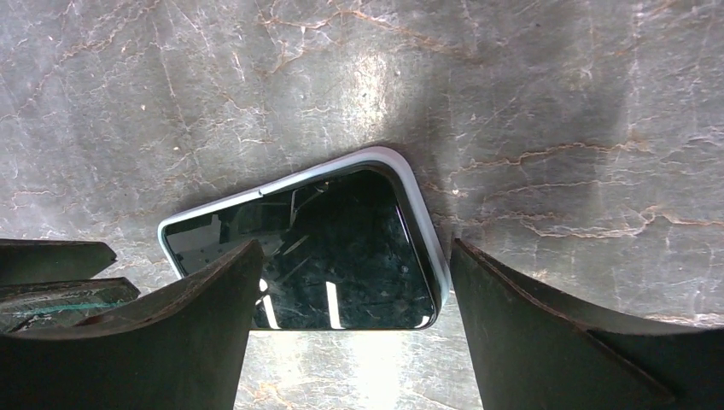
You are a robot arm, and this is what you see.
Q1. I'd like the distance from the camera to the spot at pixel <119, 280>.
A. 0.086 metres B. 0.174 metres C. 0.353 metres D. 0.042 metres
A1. B

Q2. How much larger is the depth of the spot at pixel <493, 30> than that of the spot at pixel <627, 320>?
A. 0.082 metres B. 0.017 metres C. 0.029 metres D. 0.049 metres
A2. D

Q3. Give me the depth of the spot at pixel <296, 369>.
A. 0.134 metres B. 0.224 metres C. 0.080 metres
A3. B

